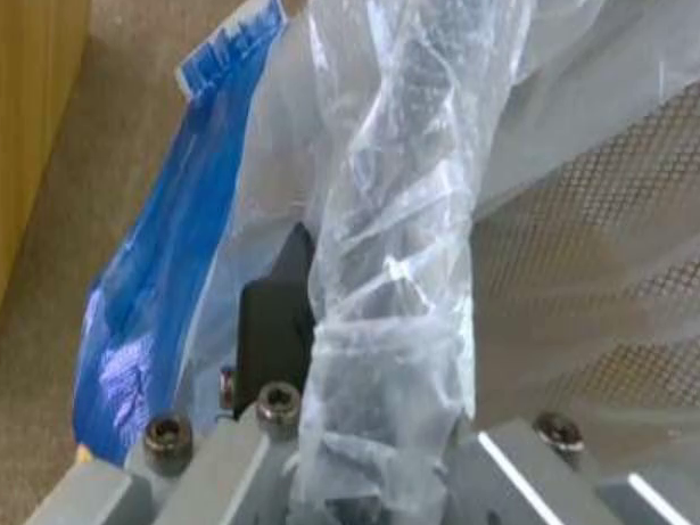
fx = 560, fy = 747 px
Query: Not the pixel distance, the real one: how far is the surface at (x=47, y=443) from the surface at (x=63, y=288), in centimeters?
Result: 11.5
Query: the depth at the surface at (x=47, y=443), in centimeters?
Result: 41.7
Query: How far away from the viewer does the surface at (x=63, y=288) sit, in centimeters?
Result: 48.3
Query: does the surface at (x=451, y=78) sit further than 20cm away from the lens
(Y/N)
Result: N
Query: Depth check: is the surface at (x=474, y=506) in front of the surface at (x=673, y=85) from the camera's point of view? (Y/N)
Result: Y
